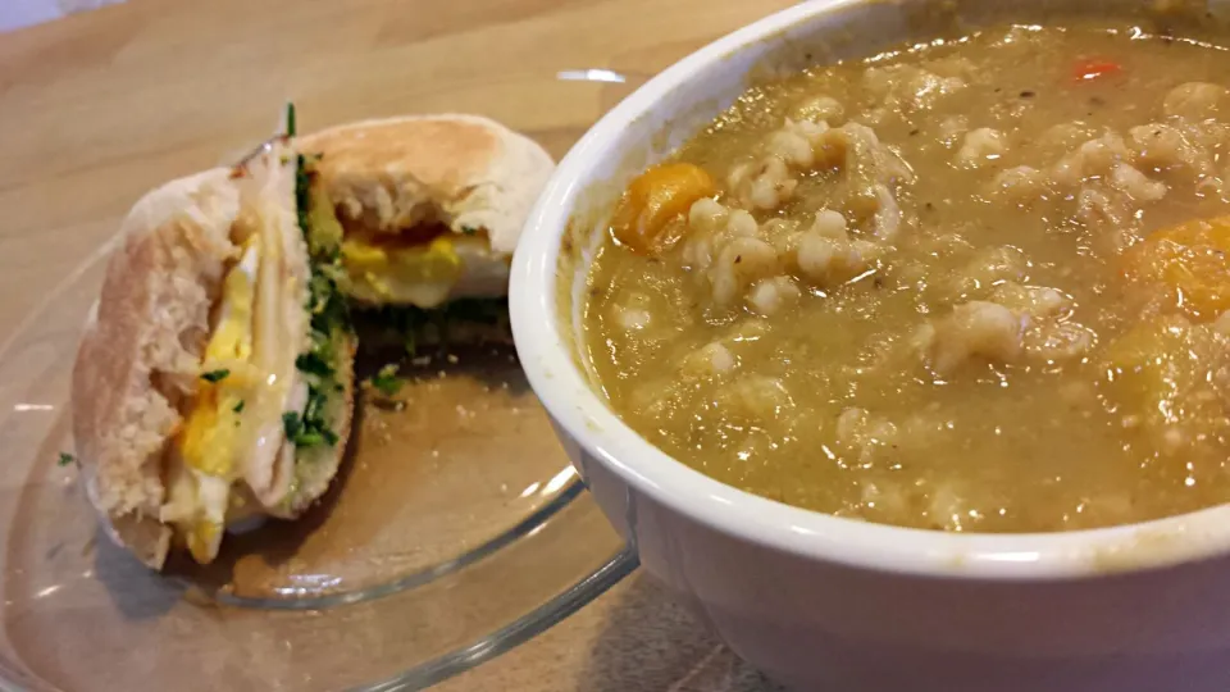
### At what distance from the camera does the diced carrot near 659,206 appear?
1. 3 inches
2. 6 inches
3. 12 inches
3

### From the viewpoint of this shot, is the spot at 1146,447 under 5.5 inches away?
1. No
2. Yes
1

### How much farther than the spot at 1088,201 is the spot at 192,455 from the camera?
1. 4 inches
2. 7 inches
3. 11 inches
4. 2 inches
1

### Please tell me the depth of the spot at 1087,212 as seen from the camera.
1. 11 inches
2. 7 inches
1

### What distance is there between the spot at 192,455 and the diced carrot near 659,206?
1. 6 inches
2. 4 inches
1

